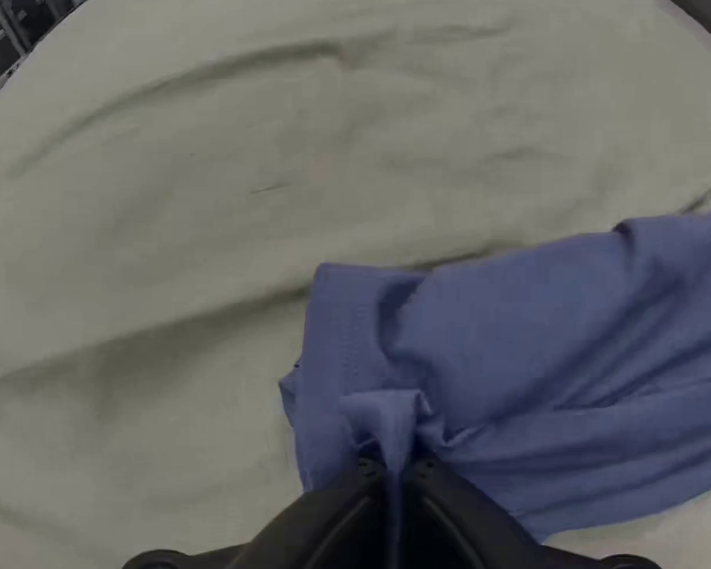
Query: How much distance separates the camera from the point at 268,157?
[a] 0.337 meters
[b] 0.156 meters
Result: [b]
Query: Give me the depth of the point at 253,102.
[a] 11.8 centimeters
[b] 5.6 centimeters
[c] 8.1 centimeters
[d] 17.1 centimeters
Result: [d]
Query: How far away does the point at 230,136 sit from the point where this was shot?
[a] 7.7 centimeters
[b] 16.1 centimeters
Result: [b]
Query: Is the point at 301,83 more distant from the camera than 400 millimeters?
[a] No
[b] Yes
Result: [a]
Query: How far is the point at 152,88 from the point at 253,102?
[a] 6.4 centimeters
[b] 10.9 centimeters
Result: [b]
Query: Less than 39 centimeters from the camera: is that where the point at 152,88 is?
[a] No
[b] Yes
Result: [b]
